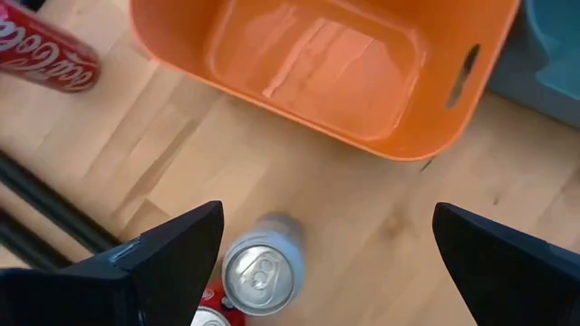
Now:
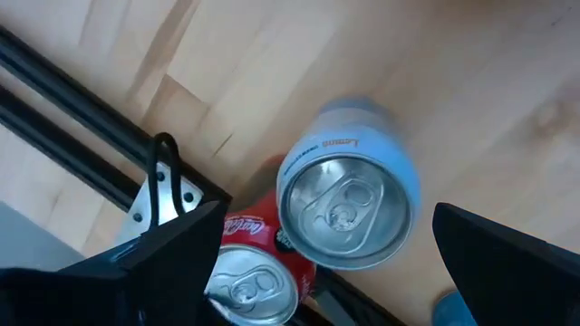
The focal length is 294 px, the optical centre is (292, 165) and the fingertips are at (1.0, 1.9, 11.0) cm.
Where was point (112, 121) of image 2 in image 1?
[97, 233]
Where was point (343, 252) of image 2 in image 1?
[259, 304]
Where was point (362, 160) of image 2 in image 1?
[269, 247]
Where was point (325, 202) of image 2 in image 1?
[249, 271]
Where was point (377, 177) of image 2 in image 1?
[277, 256]
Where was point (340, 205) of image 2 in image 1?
[257, 272]
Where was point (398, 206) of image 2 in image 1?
[288, 273]
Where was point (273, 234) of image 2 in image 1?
[219, 299]
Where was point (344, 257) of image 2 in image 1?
[259, 308]
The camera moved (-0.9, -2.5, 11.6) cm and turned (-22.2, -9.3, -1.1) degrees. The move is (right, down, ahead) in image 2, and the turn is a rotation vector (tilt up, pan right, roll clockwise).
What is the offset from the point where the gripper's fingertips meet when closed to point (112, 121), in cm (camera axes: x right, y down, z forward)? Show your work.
In image 1: (97, 233)
Lens distortion: small
Corrected for the turn = (97, 233) rotated by (22.2, 9.3, 1.1) degrees = (161, 113)
Shift in x = 161 - 112 = 49 px
Pixels from centre = 161 - 292 = -131 px
Depth = (focal length * move right - pixels from centre * move ahead) / shift = (294 * (-0.9) - (-131) * 11.6) / 49 = (-264.6 - (-1519.6)) / 49 = 1255 / 49 = 25.6 cm
Right of the camera ≈ -15.8 cm
Down from the camera ≈ -3.9 cm
Offset = (right, down, depth) - fingertips = (-15.8, -3.9, 25.6) - (1.0, 1.9, 11.0) = (-16.8, -5.8, 14.6) cm
Would closing now pinch that exact spot? no
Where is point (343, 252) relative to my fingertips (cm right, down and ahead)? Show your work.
In image 1: (259, 304)
Lens distortion: small
Corrected for the turn = (259, 304) rotated by (22.2, 9.3, 1.1) degrees = (307, 180)
Shift in y = 180 - 252 = -72 px
Pixels from centre = 180 - 165 = 15 px
Depth = (focal length * move down - pixels from centre * move ahead) / shift = (294 * (-2.5) - 15 * 11.6) / (-72) = (-735 - 174) / (-72) = -909 / (-72) = 12.6 cm
Right of the camera = (x - centre x) * depth / focal length = (343 - 292) * 12.6 / 294 = 2.2 cm
Down from the camera = (y - centre y) * depth / focal length = (252 - 165) * 12.6 / 294 = 3.7 cm
Offset = (right, down, depth) - fingertips = (2.2, 3.7, 12.6) - (1.0, 1.9, 11.0) = (1.2, 1.8, 1.6) cm
Would closing now pinch that exact spot? no
